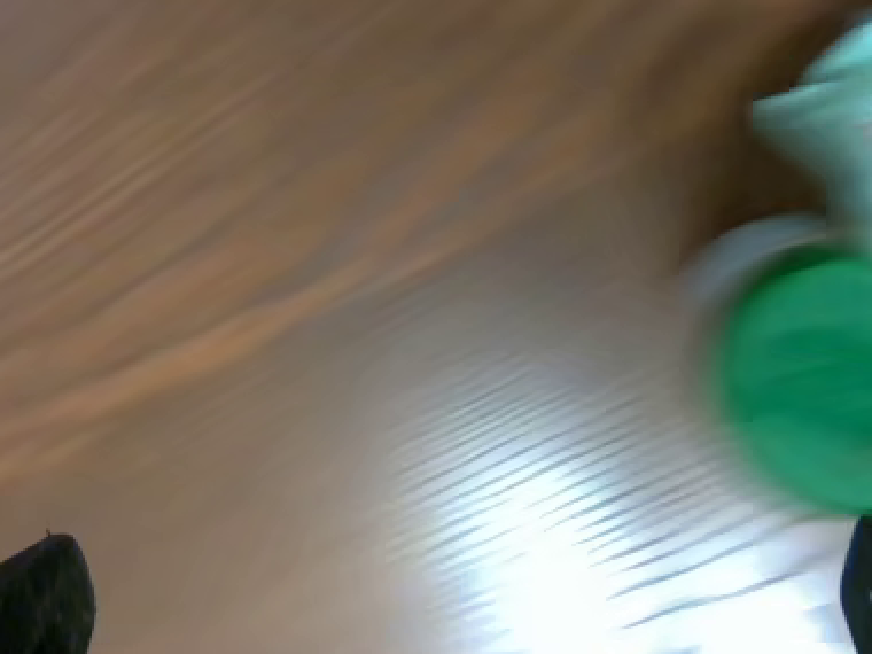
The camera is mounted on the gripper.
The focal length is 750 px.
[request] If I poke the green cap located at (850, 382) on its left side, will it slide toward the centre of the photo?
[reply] No
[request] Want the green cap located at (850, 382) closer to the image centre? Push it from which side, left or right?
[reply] Right
